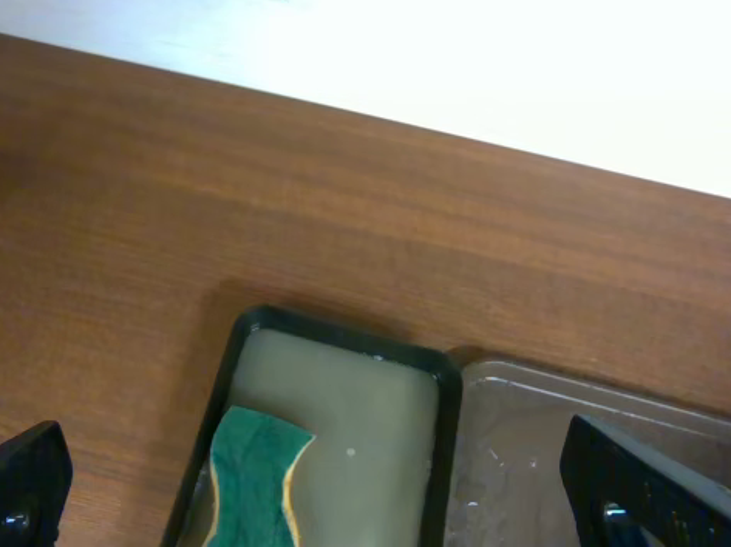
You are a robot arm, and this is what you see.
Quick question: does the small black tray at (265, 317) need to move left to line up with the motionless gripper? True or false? false
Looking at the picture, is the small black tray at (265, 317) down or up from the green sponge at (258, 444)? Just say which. up
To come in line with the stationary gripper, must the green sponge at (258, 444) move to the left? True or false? false
